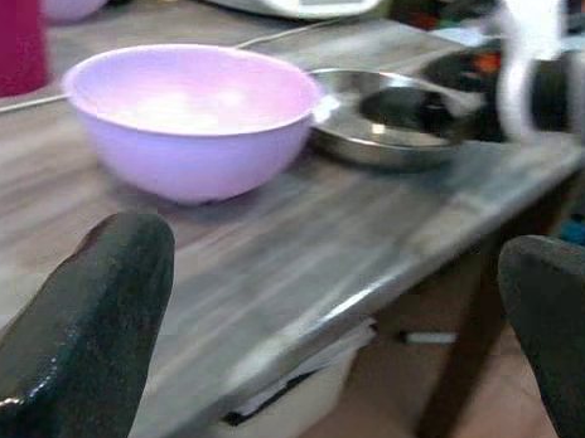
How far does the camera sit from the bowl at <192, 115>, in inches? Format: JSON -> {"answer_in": 14}
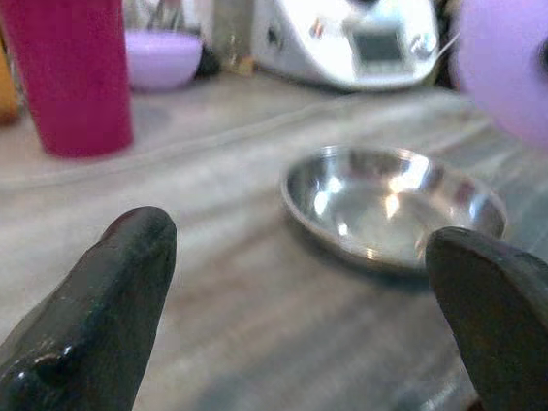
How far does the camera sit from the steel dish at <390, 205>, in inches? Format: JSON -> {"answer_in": 12}
